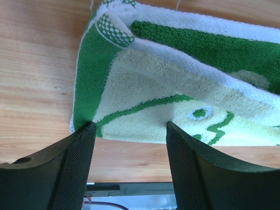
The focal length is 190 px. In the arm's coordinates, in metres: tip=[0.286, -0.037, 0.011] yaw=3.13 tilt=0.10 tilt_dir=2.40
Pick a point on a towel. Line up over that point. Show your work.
Towel: pixel (176, 85)
Going straight down, the gripper lands at: (130, 123)
Offset right in the picture: about 0.023 m
Offset up in the picture: about 0.058 m
Picture right, in the arm's axes = (cos(yaw), sin(yaw)) = (cos(3.13), sin(3.13)) = (-1.000, 0.012)
Picture up, in the arm's axes = (-sin(yaw), cos(yaw)) = (-0.012, -1.000)
Move = offset right * picture right + offset up * picture up = 0.023 * (-1.000, 0.012) + 0.058 * (-0.012, -1.000) = (-0.024, -0.058) m
Target = tip + move = (0.286, -0.037) + (-0.024, -0.058) = (0.262, -0.095) m
Distance to move = sqrt((-0.024)^2 + (-0.058)^2) = 0.063 m
Lined up already (within 0.02 m)? 0.063 >= 0.02, so no
